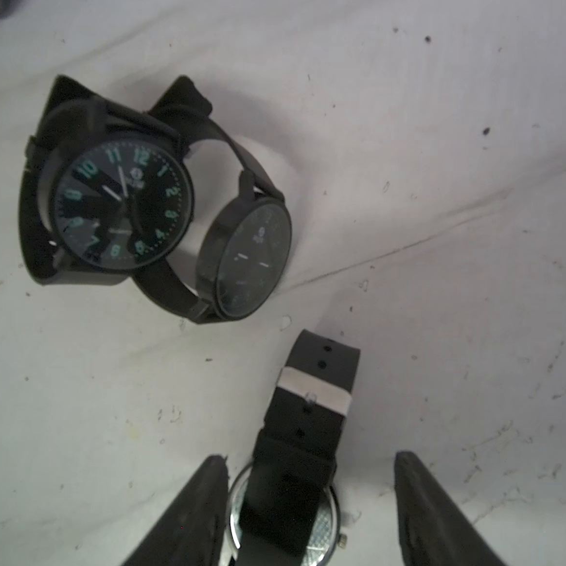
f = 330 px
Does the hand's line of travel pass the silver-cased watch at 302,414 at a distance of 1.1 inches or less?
yes
